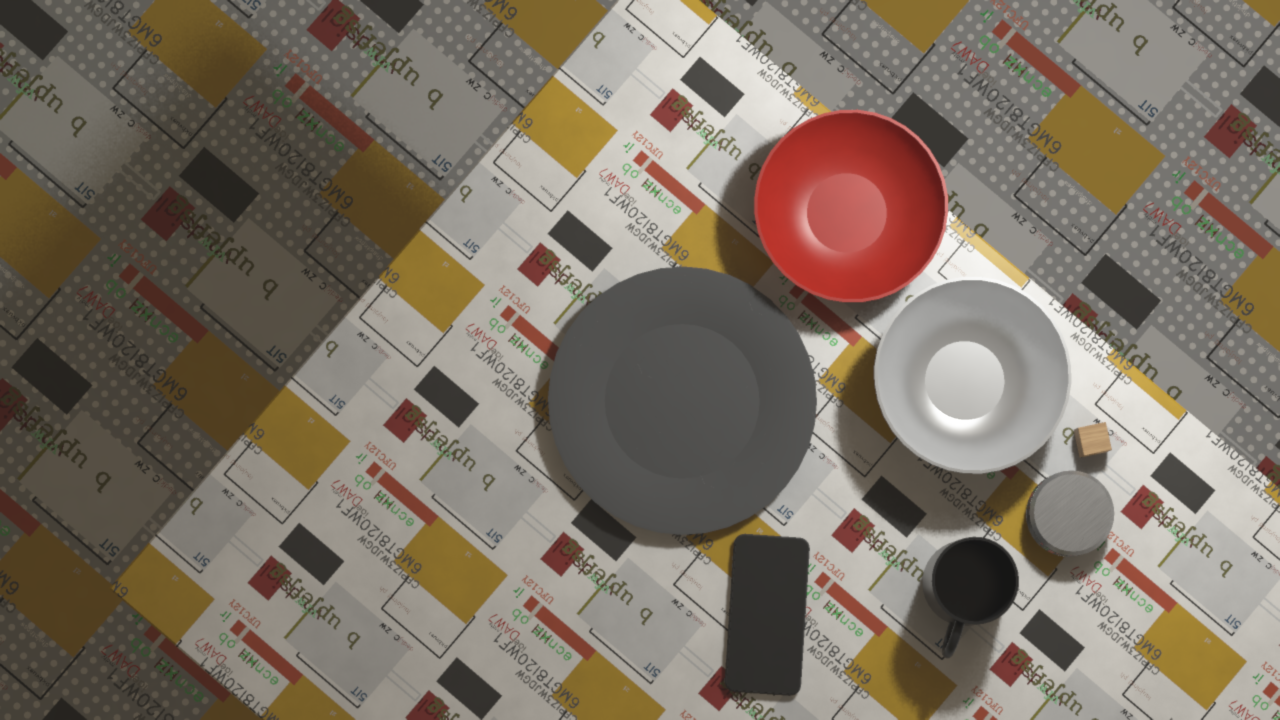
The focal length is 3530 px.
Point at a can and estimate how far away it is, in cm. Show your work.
Pixel: (1070, 513)
Opposite edges: (1026, 514), (1113, 514)
Size in pixels = 1113 - 1026 = 87 px
True size ≈ 8.7 cm
Distance = focal length * true size / size in pixels = 3530 * 8.7 / 87 = 353.0 cm
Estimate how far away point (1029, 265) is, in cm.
428.5
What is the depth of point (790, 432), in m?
3.54
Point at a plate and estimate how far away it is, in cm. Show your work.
Pixel: (682, 400)
Opposite edges: (588, 495), (776, 306)
Size in pixels = sqrt((776 - 588)^2 + (495 - 306)^2) = 267 px
True size ≈ 26.8 cm
Distance = focal length * true size / size in pixels = 3530 * 26.8 / 267 = 354.3 cm
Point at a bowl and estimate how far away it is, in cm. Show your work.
Pixel: (972, 375)
Opposite edges: (875, 375), (1070, 375)
Size in pixels = 1070 - 875 = 195 px
True size ≈ 19.3 cm
Distance = focal length * true size / size in pixels = 3530 * 19.3 / 195 = 349.4 cm
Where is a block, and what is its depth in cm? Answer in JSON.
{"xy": [1092, 439], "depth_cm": 352.9}
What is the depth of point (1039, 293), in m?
3.57
